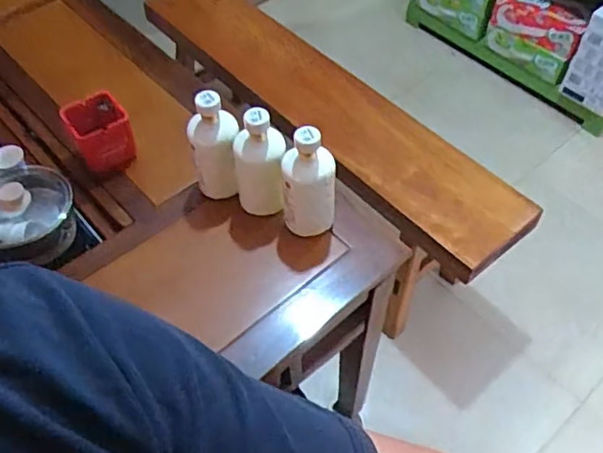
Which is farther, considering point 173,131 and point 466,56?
point 466,56

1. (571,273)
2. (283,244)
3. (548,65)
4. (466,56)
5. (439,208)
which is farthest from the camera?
(466,56)

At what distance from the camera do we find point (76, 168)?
1.127 m

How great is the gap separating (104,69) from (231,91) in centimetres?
67.7

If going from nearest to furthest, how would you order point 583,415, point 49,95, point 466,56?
point 49,95 → point 583,415 → point 466,56

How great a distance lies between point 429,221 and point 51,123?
33.26 inches

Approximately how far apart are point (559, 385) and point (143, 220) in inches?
50.72

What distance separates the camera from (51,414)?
20.9 cm

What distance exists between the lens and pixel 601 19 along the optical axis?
2037mm

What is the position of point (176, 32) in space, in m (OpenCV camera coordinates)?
(-0.431, -0.671, 1.993)

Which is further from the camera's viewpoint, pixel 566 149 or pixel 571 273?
pixel 566 149

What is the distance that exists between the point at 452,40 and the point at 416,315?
1394 mm

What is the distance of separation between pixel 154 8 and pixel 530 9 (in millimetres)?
1467

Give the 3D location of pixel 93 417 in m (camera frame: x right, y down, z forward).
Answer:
(-0.078, 0.072, 0.217)

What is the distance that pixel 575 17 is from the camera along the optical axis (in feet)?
7.308

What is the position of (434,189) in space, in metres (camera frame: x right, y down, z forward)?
(0.322, -0.090, 1.399)

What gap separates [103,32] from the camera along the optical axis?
137.0 centimetres

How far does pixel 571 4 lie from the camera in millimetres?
2245

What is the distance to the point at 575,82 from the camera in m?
2.254

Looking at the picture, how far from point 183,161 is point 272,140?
46.2 centimetres

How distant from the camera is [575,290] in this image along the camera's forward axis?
180.5cm

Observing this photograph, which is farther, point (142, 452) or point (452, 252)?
point (452, 252)

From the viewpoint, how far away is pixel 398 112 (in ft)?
5.712
